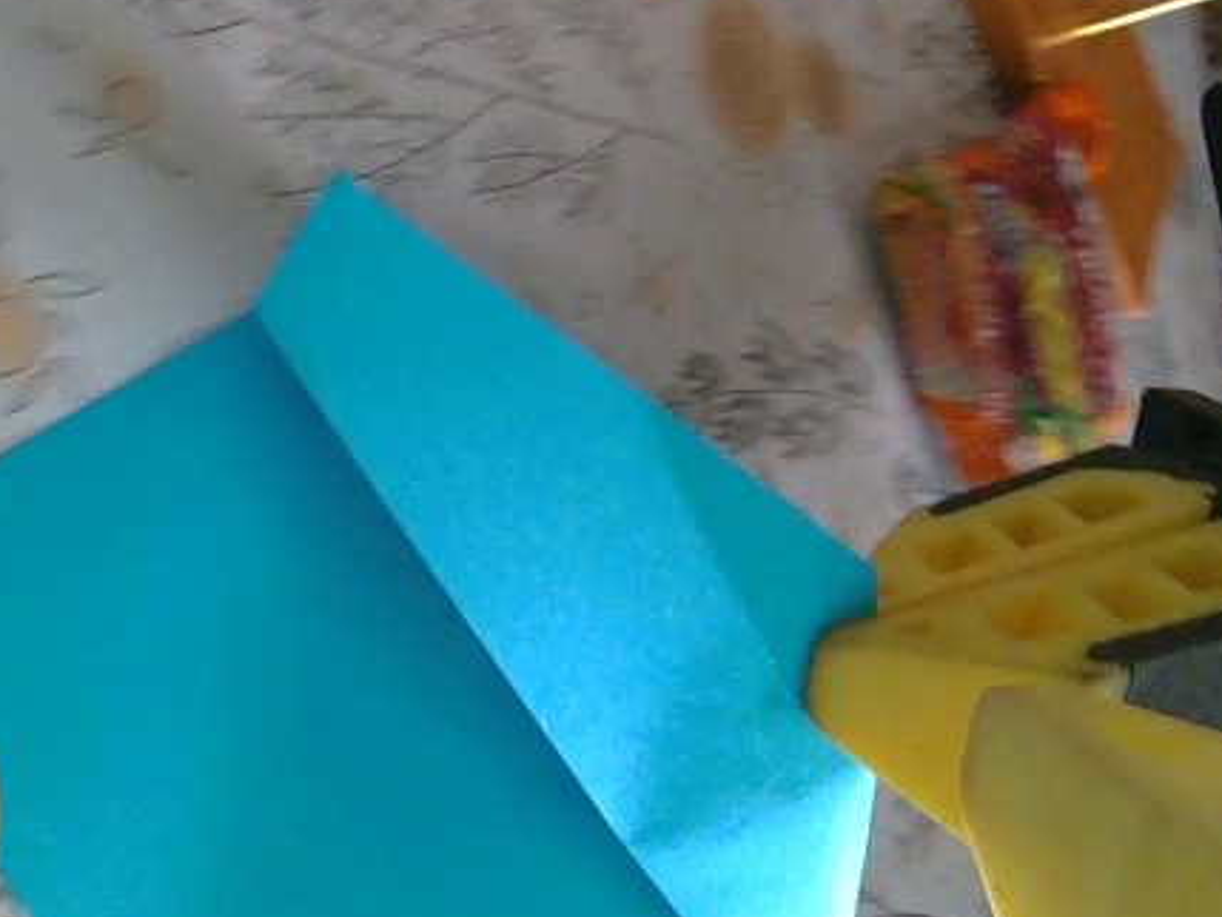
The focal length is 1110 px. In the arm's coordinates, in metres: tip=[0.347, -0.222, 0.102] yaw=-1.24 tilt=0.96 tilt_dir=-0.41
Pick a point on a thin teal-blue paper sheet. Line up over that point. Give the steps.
Thin teal-blue paper sheet: at (371, 645)
Going straight down, the gripper lands at: (54, 683)
Gap right in the picture ≈ 0.050 m
Gap up in the picture ≈ 0.003 m
Picture right, in the arm's axes = (cos(yaw), sin(yaw)) = (cos(-1.24), sin(-1.24)) = (0.325, -0.946)
Picture up, in the arm's axes = (-sin(yaw), cos(yaw)) = (0.946, 0.325)
Move = gap right · picture right + gap up · picture up = 0.050 · (0.325, -0.946) + 0.003 · (0.946, 0.325) = (0.019, -0.046) m
Goal = tip + move = (0.347, -0.222) + (0.019, -0.046) = (0.366, -0.268) m
Length of the move = √(0.019² + (-0.046)²) = 0.050 m
Lined up already (within 0.02 m)? 0.050 ≥ 0.02, so no
